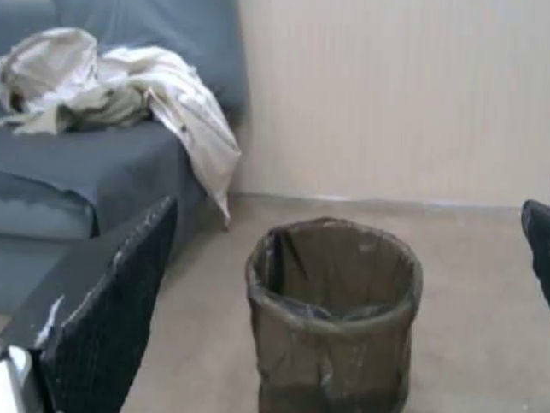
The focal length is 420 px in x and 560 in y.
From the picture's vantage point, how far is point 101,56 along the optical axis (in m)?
1.32

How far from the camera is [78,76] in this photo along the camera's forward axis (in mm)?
1308

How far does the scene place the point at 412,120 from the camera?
4.641ft

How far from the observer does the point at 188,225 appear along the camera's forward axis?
1.25 m

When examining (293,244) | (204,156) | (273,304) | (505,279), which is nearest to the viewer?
(273,304)

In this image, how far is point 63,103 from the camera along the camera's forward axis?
44.53 inches

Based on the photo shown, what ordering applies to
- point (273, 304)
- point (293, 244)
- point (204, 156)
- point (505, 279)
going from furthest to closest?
1. point (204, 156)
2. point (505, 279)
3. point (293, 244)
4. point (273, 304)

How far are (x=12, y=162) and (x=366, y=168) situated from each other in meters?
1.05

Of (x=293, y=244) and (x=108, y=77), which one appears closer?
(x=293, y=244)

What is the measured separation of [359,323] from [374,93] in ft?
3.46

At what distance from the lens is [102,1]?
4.654 feet

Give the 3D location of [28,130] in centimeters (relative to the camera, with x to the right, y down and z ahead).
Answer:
(-65.1, -15.1, 115.8)

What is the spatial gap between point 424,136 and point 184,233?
83.2cm

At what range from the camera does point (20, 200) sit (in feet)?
2.94

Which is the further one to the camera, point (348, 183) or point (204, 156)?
point (348, 183)

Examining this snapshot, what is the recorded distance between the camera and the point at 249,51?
1.49 m

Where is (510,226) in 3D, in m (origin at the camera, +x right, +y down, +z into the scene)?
(0.757, 0.047, 1.295)

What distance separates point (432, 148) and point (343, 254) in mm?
883

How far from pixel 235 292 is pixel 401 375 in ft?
1.96

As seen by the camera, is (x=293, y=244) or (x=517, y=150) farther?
(x=517, y=150)

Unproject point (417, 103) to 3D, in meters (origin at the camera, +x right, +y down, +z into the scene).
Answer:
(0.486, -0.261, 1.399)

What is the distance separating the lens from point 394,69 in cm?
139.0

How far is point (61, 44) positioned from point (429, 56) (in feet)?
3.77
